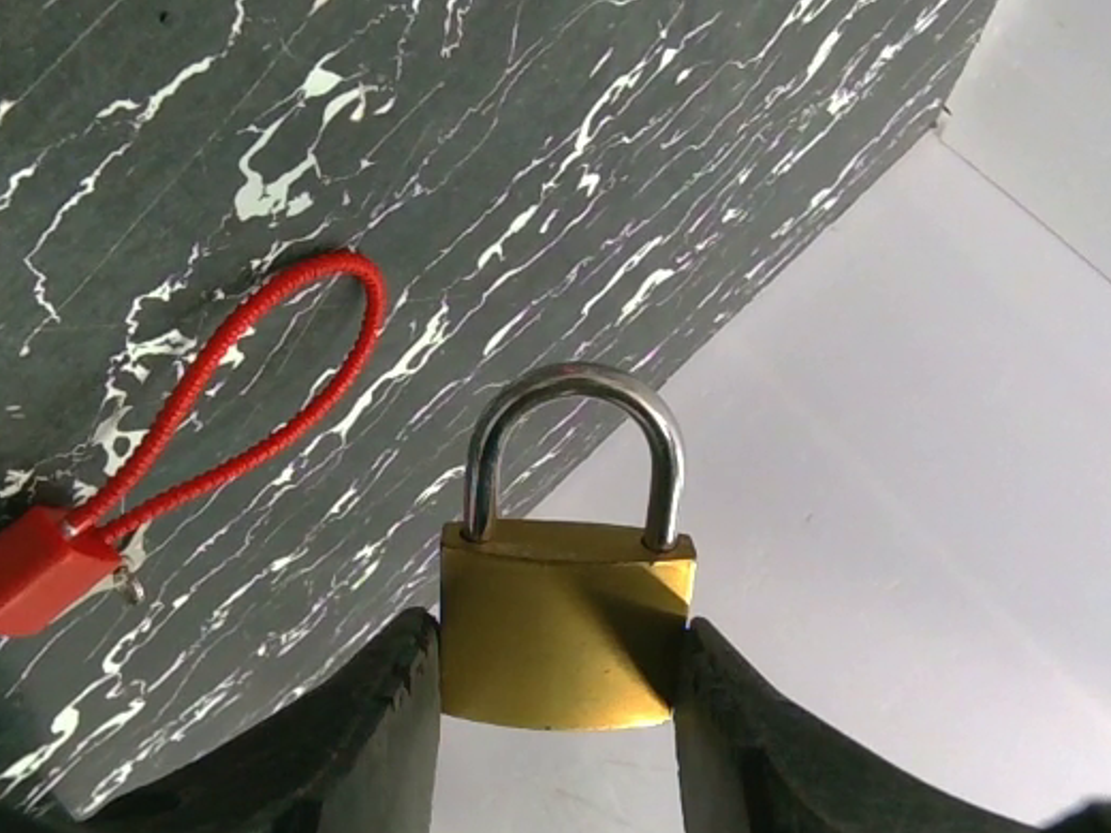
true width of the small boxy brass padlock (inches) ... 1.4
the steel shackle camera distance (inches) ... 4.8
point-to-point distance the steel shackle at (558, 381)–the small boxy brass padlock at (565, 590) (inches) ... 1.2
